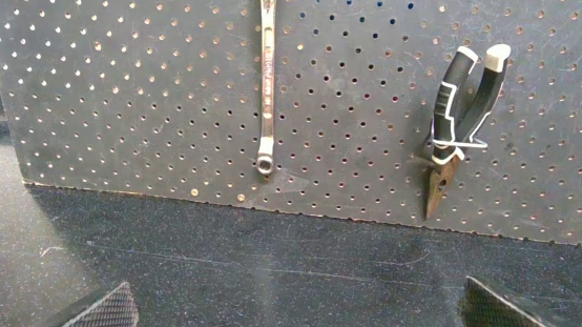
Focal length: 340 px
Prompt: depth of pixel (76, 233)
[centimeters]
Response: 32.6 centimeters.

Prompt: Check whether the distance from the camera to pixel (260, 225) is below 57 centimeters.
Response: Yes.

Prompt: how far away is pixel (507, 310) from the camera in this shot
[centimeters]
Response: 7.4 centimeters.

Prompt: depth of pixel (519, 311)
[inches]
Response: 2.8 inches.

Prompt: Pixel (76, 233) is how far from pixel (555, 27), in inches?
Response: 18.2 inches.

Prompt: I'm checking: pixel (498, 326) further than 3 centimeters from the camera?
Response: Yes.

